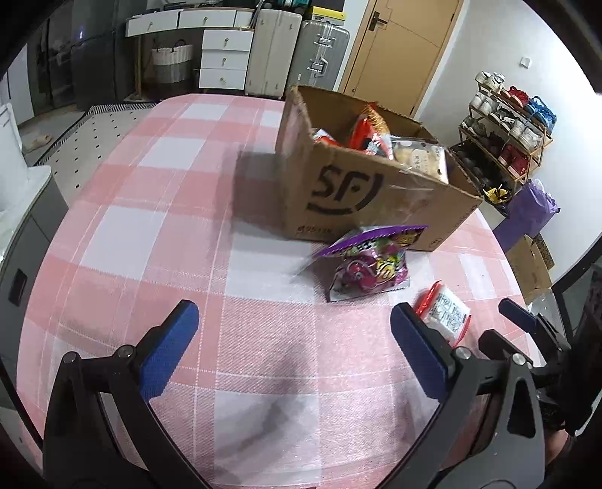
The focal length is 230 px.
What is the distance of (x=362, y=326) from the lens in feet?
0.688

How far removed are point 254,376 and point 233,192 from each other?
21.8 cm

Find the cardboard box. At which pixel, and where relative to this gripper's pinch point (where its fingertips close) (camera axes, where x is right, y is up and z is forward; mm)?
(361, 192), offset (57, 78, 64)

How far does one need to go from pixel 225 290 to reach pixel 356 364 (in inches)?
5.44

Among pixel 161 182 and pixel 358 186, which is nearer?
pixel 358 186

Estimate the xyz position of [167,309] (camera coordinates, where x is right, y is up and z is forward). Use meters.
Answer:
(-0.117, -0.062, 0.183)

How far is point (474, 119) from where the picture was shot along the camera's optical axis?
5.637 ft

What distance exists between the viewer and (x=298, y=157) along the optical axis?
0.195m

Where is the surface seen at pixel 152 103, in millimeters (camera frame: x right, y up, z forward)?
(-1336, 1277, 1566)

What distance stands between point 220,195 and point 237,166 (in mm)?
67

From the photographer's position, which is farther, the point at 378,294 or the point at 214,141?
the point at 214,141

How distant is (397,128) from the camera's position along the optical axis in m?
0.312

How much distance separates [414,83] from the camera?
5.971 ft

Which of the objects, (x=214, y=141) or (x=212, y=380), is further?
(x=214, y=141)

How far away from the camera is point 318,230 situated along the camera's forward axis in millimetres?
238

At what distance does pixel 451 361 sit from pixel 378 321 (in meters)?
0.162

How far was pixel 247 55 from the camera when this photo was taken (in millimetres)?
1419

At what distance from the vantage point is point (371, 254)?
0.199m
